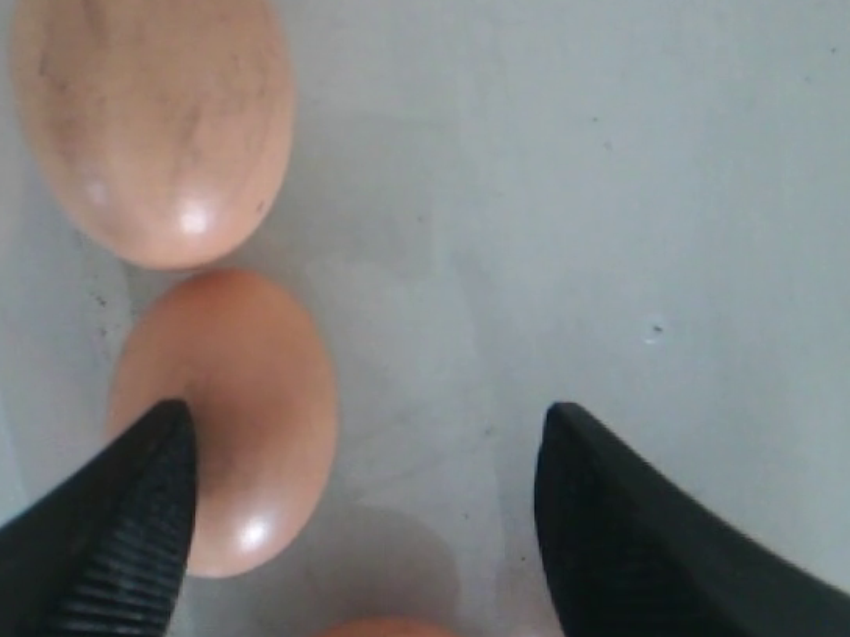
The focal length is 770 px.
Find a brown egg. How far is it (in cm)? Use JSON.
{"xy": [227, 344], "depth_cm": 13.3}
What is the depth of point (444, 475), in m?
0.19
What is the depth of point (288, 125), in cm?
12.3
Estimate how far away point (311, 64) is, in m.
0.15
